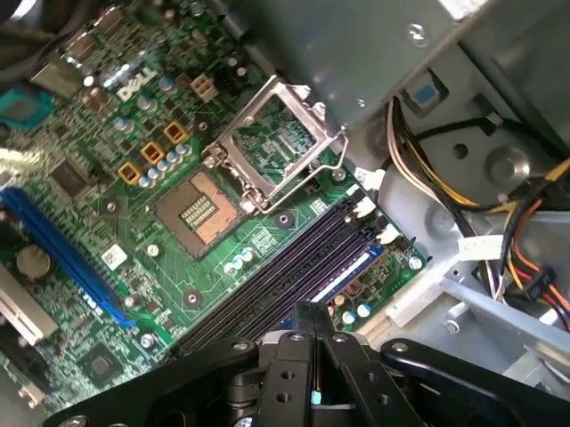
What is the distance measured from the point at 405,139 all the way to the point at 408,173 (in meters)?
0.022

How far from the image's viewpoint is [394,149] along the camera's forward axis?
21.0cm

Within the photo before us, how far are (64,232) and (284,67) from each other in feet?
0.552

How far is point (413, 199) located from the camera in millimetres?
227

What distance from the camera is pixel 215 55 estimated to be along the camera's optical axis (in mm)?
213

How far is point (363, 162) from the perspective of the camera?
0.225m

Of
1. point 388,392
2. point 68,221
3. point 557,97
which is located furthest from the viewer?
point 68,221

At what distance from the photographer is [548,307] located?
0.742ft

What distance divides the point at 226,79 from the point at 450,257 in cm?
18.0

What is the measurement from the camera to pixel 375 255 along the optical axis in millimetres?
193

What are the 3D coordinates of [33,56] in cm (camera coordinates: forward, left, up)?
(16.0, 11.6, 7.4)

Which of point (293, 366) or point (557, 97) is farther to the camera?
point (557, 97)

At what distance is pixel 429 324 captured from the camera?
9.25 inches

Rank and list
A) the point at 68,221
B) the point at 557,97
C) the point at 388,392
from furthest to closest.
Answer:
the point at 68,221 > the point at 557,97 > the point at 388,392

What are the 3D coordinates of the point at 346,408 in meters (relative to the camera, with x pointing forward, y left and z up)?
(0.084, -0.015, -0.046)

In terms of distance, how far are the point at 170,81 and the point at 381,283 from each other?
17.7 cm

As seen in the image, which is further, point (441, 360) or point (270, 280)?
point (270, 280)

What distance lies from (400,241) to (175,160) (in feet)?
0.477

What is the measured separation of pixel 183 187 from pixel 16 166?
0.105 meters

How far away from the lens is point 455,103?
0.224m

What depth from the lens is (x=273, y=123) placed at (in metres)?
0.215

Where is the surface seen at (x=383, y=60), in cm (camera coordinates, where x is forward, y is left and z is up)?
(11.0, -3.1, 4.9)

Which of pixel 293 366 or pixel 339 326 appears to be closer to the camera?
pixel 293 366
